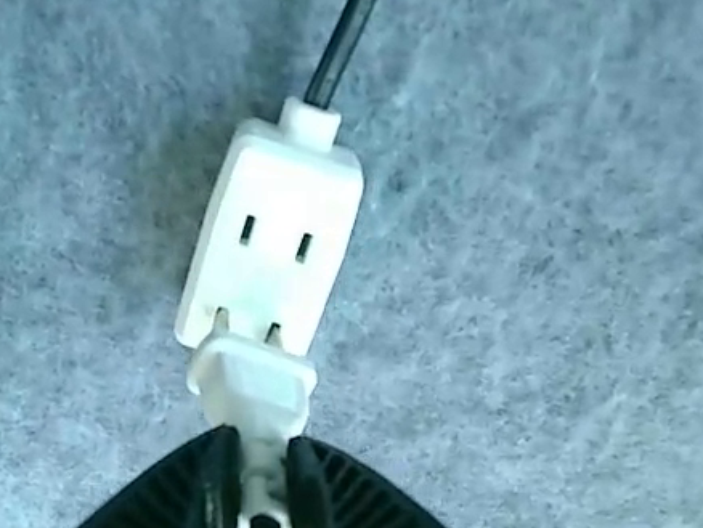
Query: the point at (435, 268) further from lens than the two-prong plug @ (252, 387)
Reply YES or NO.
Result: YES
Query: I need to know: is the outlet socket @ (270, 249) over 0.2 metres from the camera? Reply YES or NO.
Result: NO
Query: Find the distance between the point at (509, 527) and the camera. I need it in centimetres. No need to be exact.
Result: Close to 20 centimetres.
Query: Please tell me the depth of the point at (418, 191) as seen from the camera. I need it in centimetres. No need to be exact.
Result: 16 centimetres, roughly.
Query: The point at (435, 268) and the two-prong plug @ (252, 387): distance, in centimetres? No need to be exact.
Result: My estimate is 6 centimetres.
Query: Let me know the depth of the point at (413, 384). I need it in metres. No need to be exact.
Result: That's 0.18 metres.
